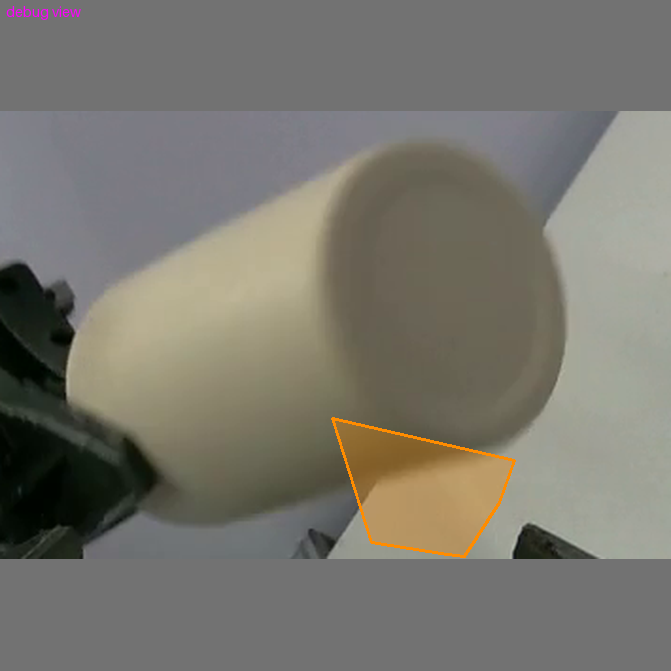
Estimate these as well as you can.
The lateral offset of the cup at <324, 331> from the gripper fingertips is 6 millimetres right.
